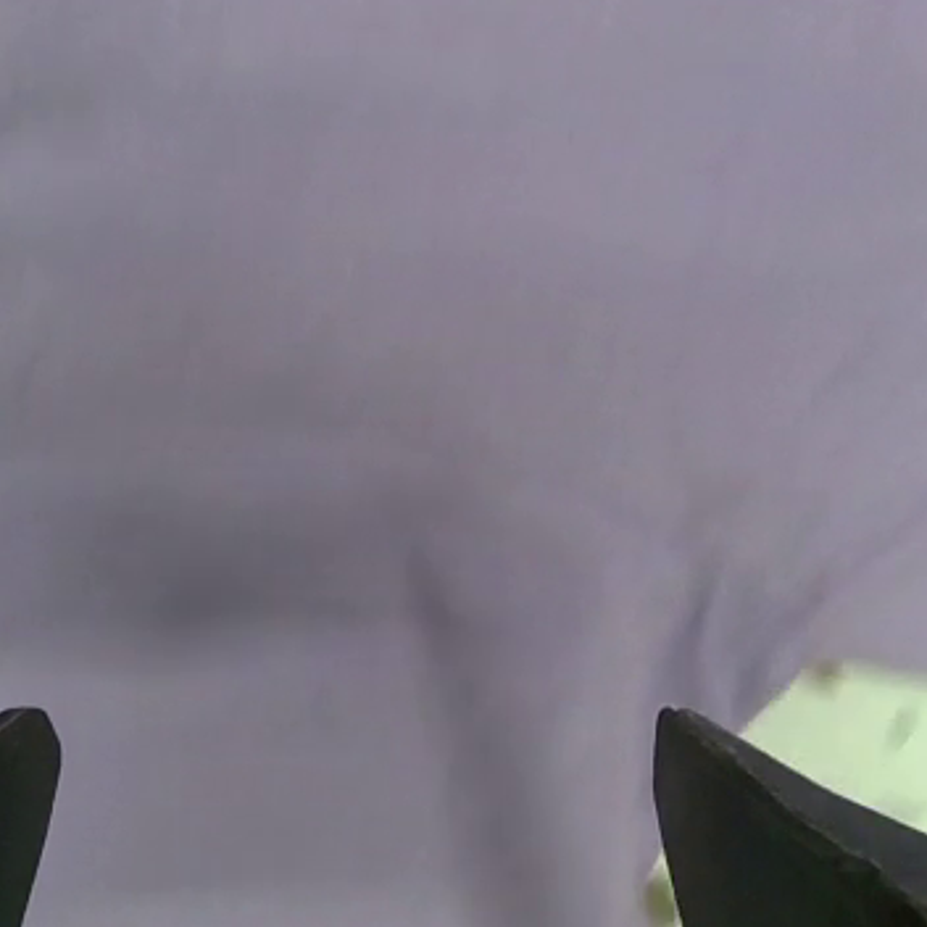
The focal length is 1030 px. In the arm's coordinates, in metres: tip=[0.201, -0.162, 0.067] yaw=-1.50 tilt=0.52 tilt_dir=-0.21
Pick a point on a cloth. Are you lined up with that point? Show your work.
Cloth: pixel (364, 362)
Spot straight below the gripper: (313, 580)
Error right in the image: about 0.010 m
Error up in the image: about 0.042 m
Image right, in the arm's axes = (cos(yaw), sin(yaw)) = (cos(-1.50), sin(-1.50)) = (0.071, -0.997)
Image up, in the arm's axes = (-sin(yaw), cos(yaw)) = (0.997, 0.071)
Move = error right * image right + error up * image up = 0.010 * (0.071, -0.997) + 0.042 * (0.997, 0.071) = (0.043, -0.007) m
Goal = tip + move = (0.201, -0.162) + (0.043, -0.007) = (0.244, -0.169) m
Distance to move = sqrt(0.043^2 + (-0.007)^2) = 0.044 m
Lined up (within 0.02 m)? 0.044 >= 0.02, so no
